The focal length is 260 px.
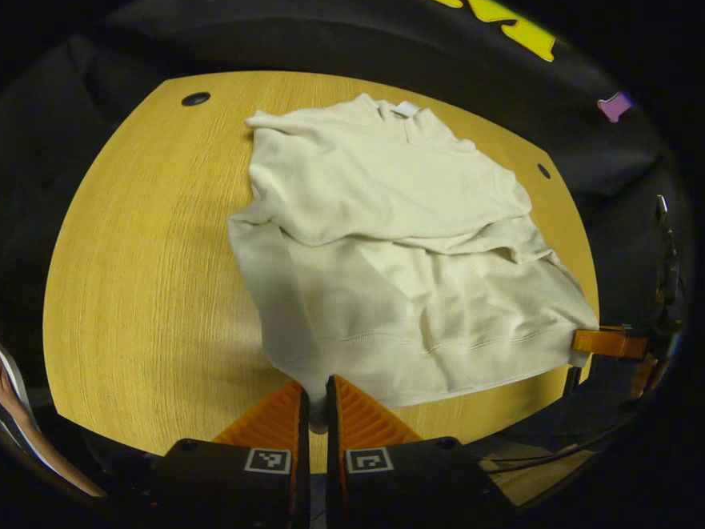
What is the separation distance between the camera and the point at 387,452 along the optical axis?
0.06 m

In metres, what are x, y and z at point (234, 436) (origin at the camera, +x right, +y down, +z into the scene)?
(-0.042, 0.074, 0.068)

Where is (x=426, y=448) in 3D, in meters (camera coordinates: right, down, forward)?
(0.028, 0.069, 0.063)

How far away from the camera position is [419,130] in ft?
0.99

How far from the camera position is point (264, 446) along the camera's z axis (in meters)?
0.07

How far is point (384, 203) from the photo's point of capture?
0.805ft

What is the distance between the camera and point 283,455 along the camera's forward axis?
0.06m

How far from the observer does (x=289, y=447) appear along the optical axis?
67mm

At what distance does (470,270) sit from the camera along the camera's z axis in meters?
0.25

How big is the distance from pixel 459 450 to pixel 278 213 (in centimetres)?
22.7

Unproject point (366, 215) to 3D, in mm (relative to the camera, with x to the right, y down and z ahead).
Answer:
(13, -52, 238)

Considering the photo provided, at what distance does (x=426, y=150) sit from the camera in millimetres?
291

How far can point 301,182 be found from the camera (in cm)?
22.9
